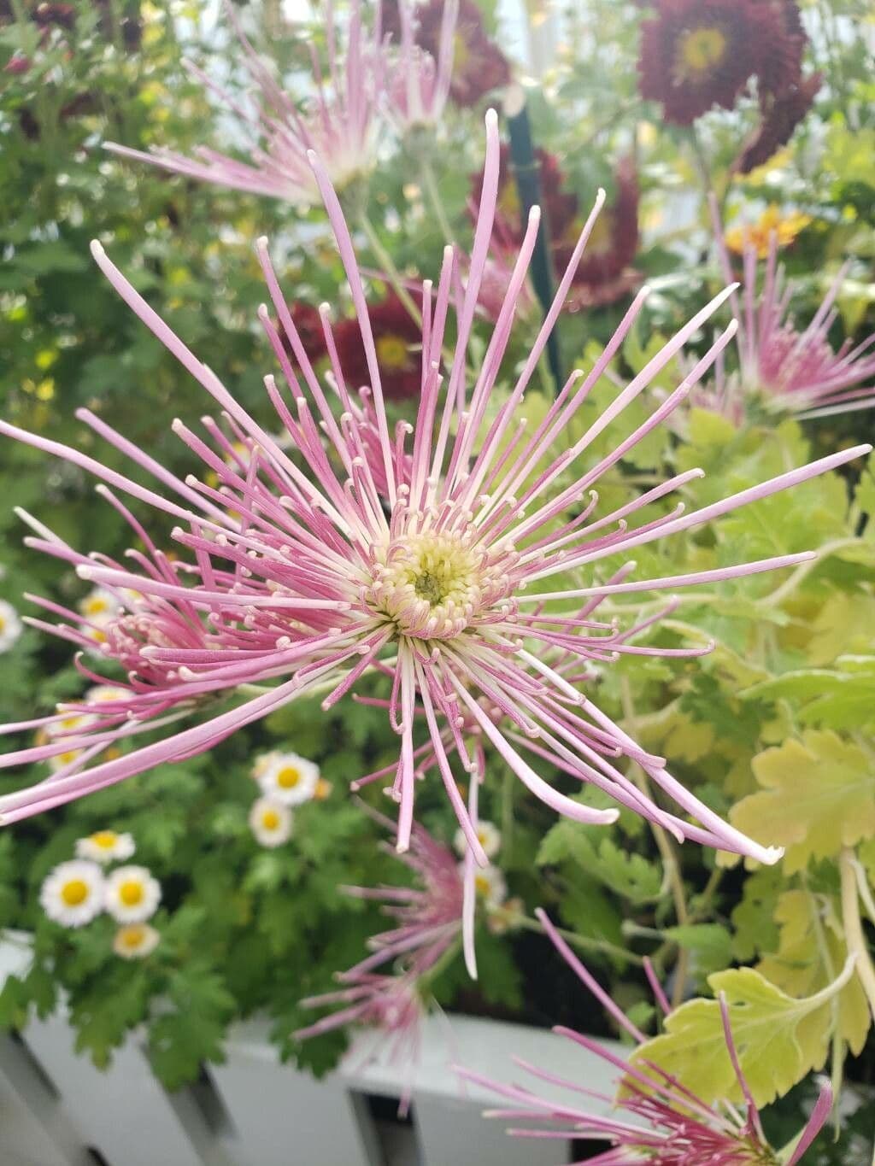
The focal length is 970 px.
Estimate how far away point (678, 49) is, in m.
0.320
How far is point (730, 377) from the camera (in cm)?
30.2
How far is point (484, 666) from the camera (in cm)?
17.2
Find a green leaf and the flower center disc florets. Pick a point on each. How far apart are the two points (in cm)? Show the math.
Green leaf: pixel (753, 1037), depth: about 21.1 cm
Flower center disc florets: pixel (437, 583), depth: about 17.2 cm
Difference across the image: about 12.1 cm
Depth difference = 21.1 - 17.2 = 3.9 cm
Distance = sqrt(difference across the image^2 + depth difference^2) = sqrt(12.1^2 + 3.9^2) = 12.7 cm
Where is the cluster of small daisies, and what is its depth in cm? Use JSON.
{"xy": [105, 892], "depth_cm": 36.6}
